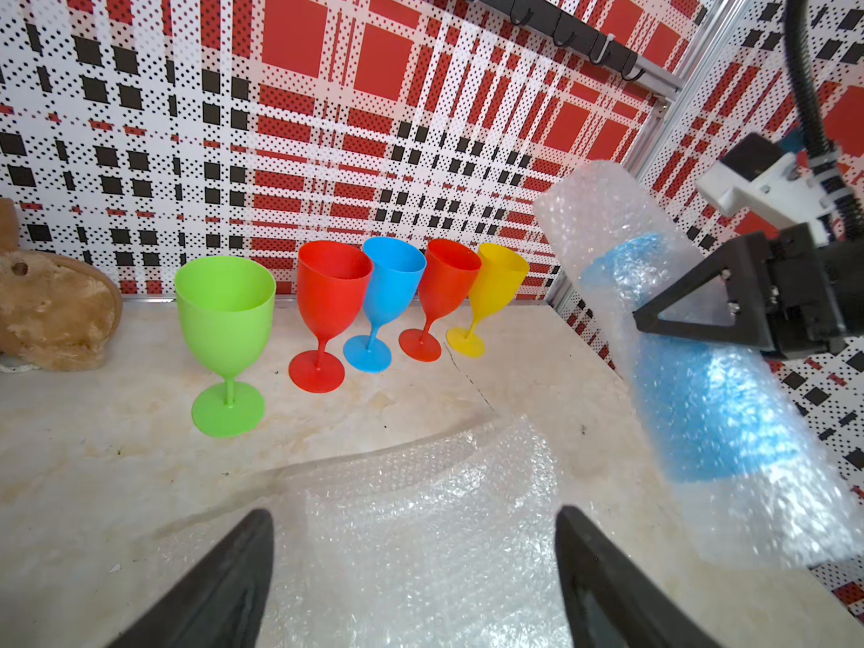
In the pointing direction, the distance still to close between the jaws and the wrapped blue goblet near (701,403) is 13cm.
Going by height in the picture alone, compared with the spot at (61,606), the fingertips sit higher.
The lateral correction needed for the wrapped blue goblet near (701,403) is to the right.
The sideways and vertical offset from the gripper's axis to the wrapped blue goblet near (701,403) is 19cm right and 6cm down.
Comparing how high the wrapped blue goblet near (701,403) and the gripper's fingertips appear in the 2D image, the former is higher.
